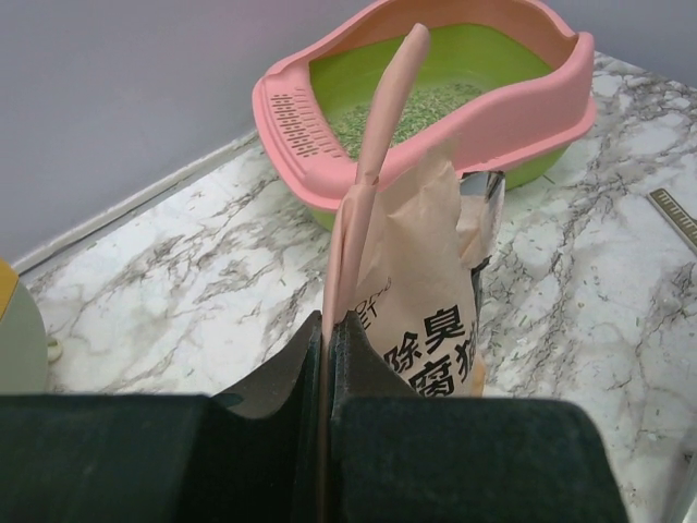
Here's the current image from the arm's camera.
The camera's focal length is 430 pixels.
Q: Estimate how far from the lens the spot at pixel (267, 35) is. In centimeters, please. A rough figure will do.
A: 55 cm
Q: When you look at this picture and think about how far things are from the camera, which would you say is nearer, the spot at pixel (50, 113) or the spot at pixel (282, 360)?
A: the spot at pixel (282, 360)
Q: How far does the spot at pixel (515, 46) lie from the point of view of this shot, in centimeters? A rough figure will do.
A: 54 cm
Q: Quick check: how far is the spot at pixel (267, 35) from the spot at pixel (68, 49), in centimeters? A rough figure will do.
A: 23 cm
